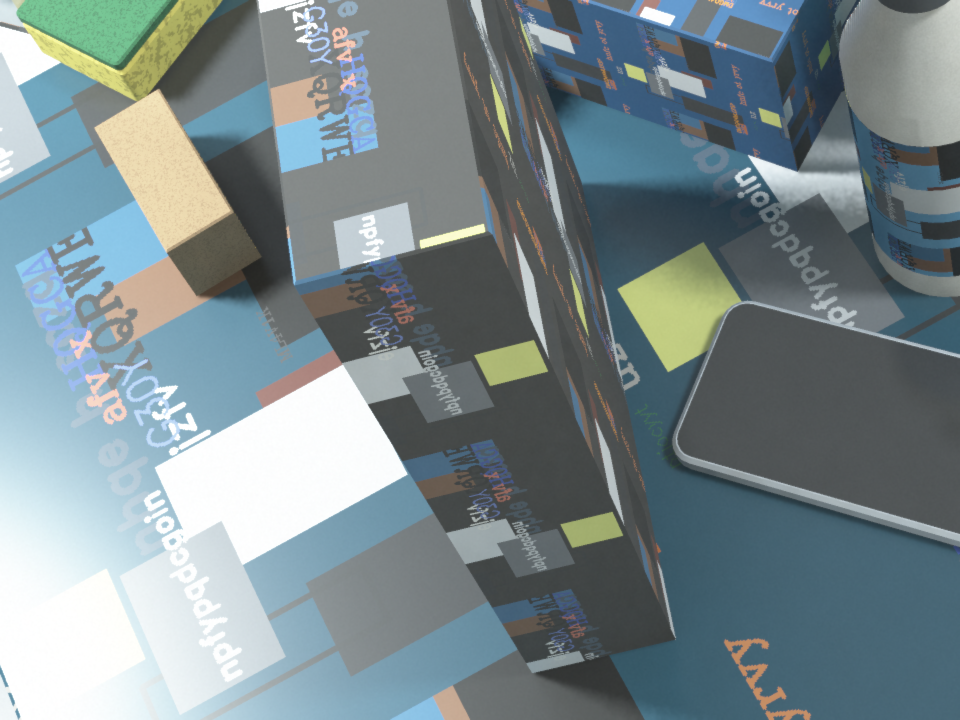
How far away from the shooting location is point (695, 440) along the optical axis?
2.860 feet

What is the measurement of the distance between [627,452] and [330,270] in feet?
0.830

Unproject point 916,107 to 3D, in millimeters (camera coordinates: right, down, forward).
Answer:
(139, -81, 779)

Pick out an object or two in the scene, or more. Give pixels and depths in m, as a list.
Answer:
- box (469, 302): 0.631 m

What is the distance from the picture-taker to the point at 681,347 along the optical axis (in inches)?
35.41

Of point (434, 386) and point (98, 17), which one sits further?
point (98, 17)

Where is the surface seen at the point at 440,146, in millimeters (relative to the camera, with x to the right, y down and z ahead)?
(-10, -54, 619)

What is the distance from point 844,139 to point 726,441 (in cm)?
13.5

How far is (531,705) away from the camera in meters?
0.849

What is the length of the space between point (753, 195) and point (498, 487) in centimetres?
24.2

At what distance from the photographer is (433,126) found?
623 mm

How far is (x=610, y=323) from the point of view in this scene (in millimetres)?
909

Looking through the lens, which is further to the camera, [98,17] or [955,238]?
[98,17]

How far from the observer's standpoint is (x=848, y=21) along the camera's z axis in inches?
31.42

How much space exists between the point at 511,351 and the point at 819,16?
0.282m

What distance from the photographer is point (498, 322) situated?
642 mm

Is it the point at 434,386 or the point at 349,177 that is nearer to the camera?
the point at 349,177

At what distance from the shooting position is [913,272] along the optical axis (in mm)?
875
